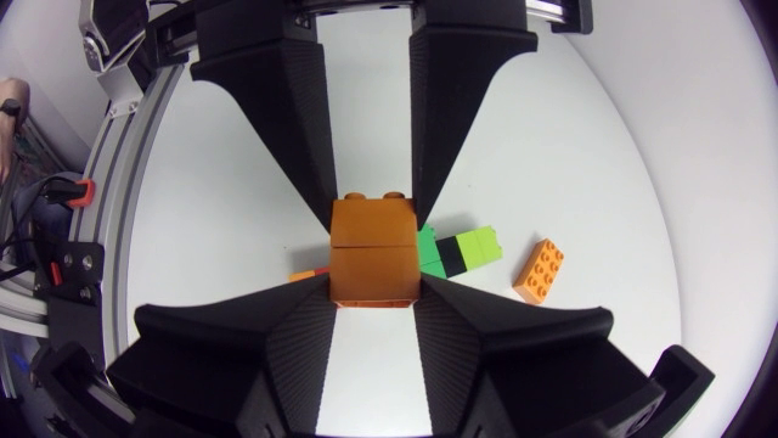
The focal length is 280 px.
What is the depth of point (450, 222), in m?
0.26
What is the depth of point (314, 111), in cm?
9.0
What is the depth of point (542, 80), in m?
0.40
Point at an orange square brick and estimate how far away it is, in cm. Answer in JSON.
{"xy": [373, 273], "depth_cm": 10.0}
